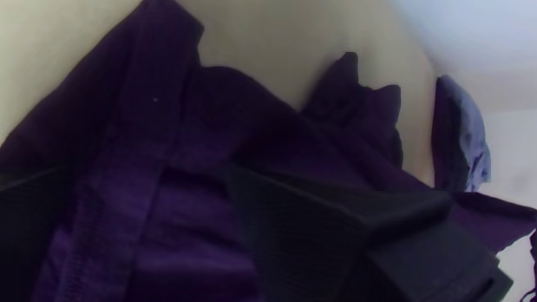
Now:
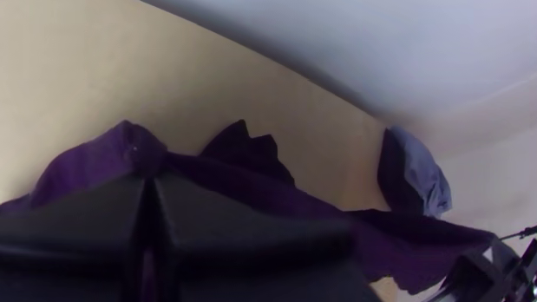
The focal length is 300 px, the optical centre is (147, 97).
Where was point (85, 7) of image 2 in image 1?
out of view
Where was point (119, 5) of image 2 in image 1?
out of view
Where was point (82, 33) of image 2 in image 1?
out of view
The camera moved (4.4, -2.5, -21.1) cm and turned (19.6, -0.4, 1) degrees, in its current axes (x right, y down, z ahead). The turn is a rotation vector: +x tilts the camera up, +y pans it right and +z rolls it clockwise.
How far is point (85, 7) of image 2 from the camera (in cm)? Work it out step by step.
Match in image 1: out of view, so can't triangulate
Depth ≈ 35.8 cm
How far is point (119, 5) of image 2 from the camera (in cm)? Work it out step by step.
Match in image 1: out of view, so can't triangulate
Depth ≈ 37.9 cm
